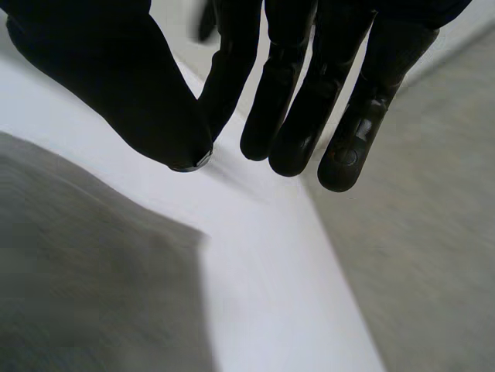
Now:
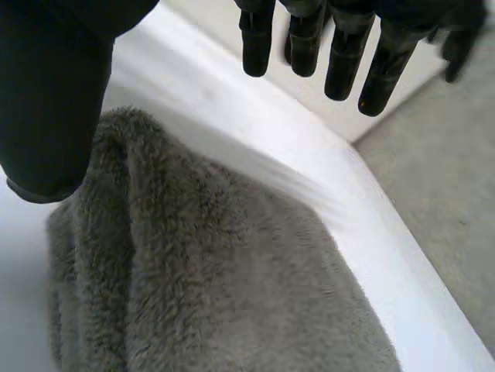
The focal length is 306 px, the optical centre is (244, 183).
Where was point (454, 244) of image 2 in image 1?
[374, 273]
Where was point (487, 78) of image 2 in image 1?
[419, 116]
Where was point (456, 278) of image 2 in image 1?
[372, 307]
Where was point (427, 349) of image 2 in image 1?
out of view
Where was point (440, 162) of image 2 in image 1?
[371, 191]
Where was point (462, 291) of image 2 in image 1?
[376, 321]
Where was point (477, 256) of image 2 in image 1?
[392, 286]
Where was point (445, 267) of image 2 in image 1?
[363, 296]
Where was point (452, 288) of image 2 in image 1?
[367, 317]
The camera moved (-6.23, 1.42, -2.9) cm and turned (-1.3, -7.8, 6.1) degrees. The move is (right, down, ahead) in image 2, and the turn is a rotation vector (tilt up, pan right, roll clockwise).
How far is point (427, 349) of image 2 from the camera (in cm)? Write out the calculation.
Match in image 1: out of view, so can't triangulate
Depth: about 36.5 cm
